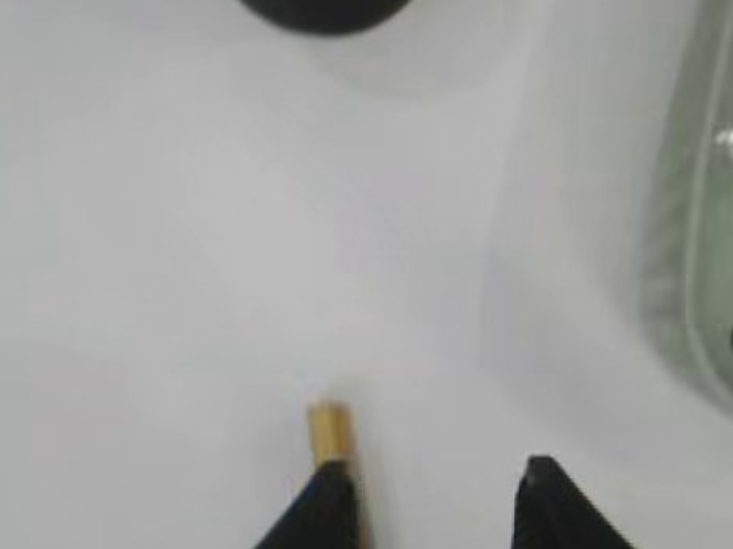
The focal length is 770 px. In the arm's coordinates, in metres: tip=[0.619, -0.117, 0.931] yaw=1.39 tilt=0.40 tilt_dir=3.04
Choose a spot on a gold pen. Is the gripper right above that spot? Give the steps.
Gold pen: pixel (331, 430)
Where the gripper would land: (436, 381)
Error right in the image ≈ -0.035 m
Error up in the image ≈ -0.016 m
Image right, in the arm's axes = (cos(yaw), sin(yaw)) = (cos(1.39), sin(1.39)) = (0.180, 0.984)
Image up, in the arm's axes = (-sin(yaw), cos(yaw)) = (-0.984, 0.180)
Move = error right × image right + error up × image up = -0.035 × (0.180, 0.984) + (-0.016) × (-0.984, 0.180) = (0.009, -0.037) m
New position = tip + move = (0.619, -0.117) + (0.009, -0.037) = (0.628, -0.154) m
Distance to move = √(0.009² + (-0.037)²) = 0.038 m
Lined up (within 0.02 m)? 0.038 ≥ 0.02, so no
